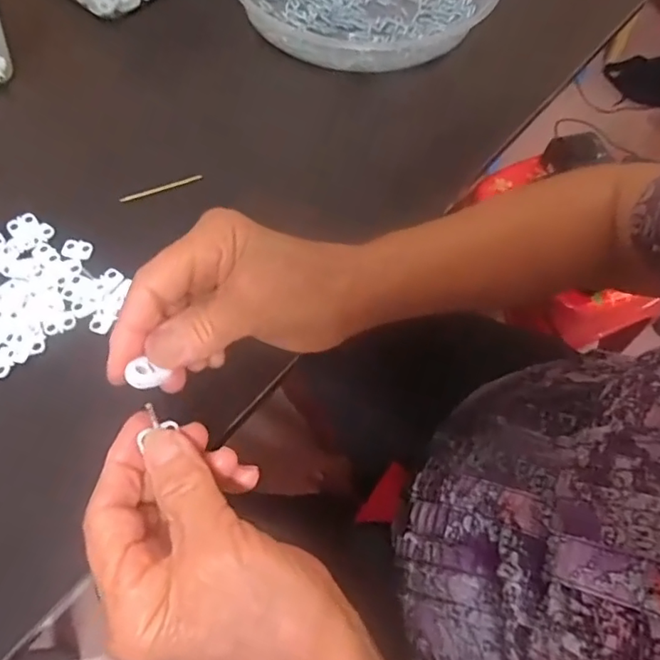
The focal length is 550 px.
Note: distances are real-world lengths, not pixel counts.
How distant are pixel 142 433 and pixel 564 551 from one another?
0.676ft

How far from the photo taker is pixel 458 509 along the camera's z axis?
0.365 m

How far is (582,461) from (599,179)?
0.547ft

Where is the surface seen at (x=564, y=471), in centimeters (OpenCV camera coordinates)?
(12.1, 7.3, 30.5)

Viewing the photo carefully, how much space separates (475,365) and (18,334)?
45.6cm

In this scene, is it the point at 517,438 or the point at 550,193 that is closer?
the point at 550,193

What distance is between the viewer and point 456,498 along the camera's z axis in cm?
37.0

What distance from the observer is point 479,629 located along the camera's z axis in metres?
0.325

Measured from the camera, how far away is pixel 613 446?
277 millimetres

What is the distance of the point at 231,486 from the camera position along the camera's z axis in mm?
258

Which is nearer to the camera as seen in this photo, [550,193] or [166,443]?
[166,443]

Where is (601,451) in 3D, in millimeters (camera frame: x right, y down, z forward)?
(130, 58, 284)

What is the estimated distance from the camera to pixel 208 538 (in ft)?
0.656

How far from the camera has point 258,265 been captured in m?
0.237

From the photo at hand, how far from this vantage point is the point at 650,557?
25.0 centimetres

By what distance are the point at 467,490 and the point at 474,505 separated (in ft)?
0.041

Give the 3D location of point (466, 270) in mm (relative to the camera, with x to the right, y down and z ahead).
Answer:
(71, -32, 296)

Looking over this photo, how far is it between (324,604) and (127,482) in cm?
9.0

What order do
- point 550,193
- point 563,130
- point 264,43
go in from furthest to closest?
point 563,130 → point 264,43 → point 550,193

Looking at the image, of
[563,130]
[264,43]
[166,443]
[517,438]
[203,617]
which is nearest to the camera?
[203,617]

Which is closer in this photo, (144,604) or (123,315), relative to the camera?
(144,604)

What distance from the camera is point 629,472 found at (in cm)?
26.5

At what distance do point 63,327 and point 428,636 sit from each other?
0.950ft
